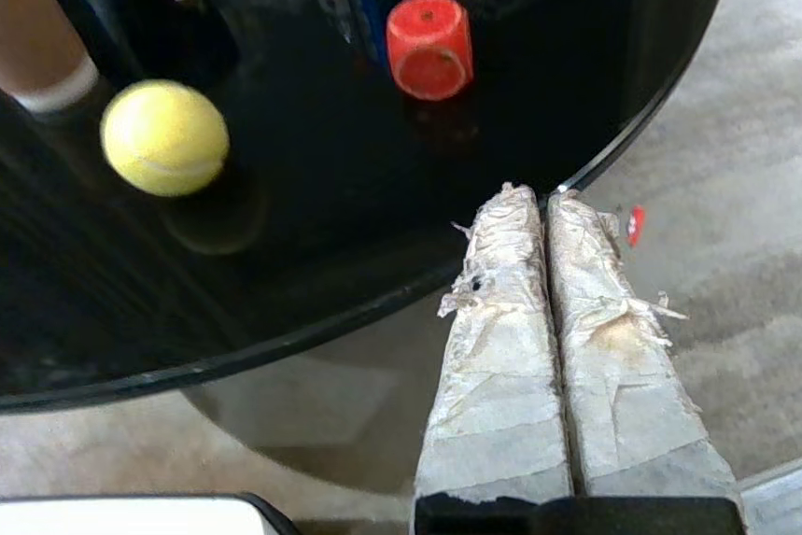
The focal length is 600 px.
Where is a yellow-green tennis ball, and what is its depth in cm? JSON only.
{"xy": [164, 135], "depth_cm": 33.2}
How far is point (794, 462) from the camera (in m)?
0.657
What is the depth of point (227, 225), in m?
0.360
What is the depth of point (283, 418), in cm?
73.9
